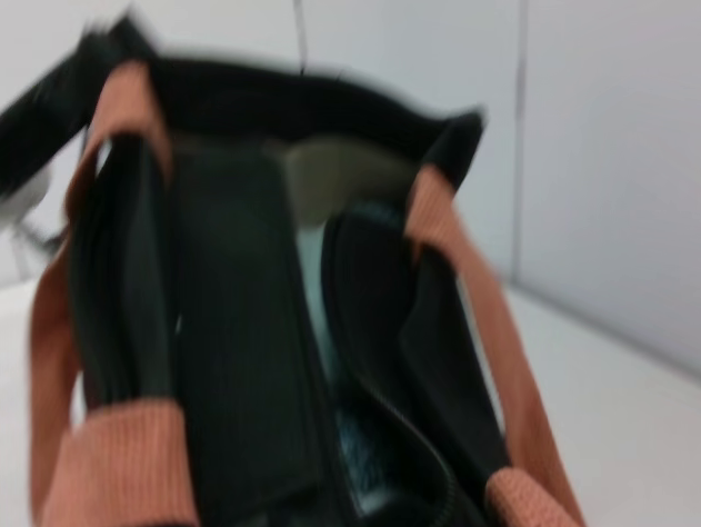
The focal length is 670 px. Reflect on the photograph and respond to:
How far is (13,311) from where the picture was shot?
29.07 inches

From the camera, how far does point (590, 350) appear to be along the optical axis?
0.57 meters

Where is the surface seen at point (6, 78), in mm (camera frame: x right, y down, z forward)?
(-379, -204, 753)

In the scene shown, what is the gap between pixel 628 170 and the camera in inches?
21.12

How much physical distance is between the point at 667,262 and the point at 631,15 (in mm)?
190

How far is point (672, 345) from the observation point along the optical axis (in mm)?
546

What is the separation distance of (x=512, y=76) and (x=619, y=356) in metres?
0.26

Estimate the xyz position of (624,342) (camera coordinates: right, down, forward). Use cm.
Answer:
(23.5, 6.8, 57.7)

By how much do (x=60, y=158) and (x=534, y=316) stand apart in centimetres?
57.2

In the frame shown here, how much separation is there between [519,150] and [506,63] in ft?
0.26

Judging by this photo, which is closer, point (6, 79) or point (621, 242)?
point (621, 242)

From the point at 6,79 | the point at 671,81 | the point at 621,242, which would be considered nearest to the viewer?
the point at 671,81

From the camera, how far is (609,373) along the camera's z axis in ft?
1.76

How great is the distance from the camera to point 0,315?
73.6 cm

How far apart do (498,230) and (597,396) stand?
0.23 metres

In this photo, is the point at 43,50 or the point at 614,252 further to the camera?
the point at 43,50

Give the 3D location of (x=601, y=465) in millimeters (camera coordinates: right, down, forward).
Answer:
(167, 134, 449)

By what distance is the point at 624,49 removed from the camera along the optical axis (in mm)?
507

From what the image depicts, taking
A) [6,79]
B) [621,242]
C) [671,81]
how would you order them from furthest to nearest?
[6,79], [621,242], [671,81]

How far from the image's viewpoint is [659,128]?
0.50 metres

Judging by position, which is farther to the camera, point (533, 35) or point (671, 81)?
point (533, 35)

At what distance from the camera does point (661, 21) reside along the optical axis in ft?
1.56

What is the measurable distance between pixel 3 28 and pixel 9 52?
2.6 centimetres
